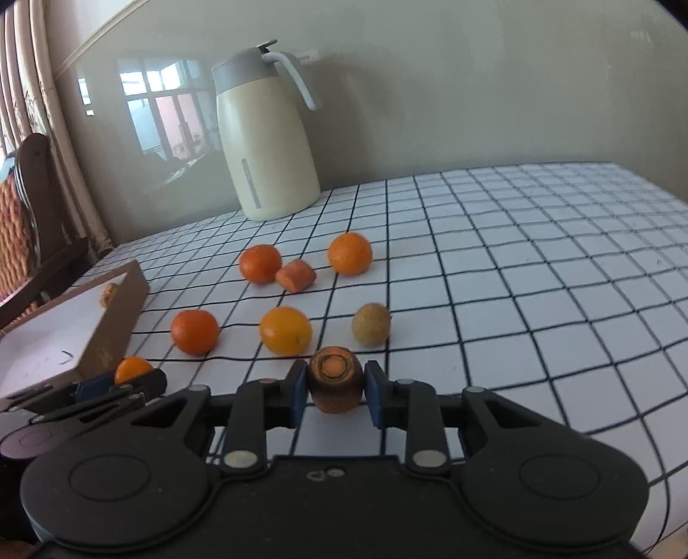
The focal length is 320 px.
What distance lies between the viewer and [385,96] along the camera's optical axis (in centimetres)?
46.7

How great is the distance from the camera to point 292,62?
358 millimetres

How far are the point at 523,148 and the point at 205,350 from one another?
584 mm

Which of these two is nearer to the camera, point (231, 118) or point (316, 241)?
point (316, 241)

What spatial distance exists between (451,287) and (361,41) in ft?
1.496

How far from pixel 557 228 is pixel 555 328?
0.159m

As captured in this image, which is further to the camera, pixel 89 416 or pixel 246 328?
pixel 246 328

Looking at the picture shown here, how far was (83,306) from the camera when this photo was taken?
346mm

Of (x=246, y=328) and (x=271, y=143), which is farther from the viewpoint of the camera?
(x=271, y=143)

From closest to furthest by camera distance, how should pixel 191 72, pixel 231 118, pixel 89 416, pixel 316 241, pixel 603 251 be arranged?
pixel 89 416 < pixel 603 251 < pixel 316 241 < pixel 231 118 < pixel 191 72

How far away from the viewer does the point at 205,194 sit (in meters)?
0.611

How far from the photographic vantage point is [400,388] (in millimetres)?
97

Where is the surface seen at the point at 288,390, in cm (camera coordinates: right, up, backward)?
(-1.6, -3.2, -10.1)

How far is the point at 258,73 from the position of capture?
14.57 inches

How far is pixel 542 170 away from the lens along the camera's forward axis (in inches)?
16.62

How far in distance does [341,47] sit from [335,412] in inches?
21.62

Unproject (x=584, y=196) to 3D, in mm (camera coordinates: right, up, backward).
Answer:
(326, 125, -316)

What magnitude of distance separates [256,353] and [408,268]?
0.145 m

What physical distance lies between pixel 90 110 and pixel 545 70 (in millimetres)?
986

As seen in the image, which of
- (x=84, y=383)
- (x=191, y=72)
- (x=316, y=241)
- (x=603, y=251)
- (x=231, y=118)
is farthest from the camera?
(x=191, y=72)

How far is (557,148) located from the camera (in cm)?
45.0

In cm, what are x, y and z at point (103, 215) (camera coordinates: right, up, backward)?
(-62.3, 20.3, -67.3)

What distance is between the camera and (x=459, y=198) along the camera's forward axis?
0.386 meters
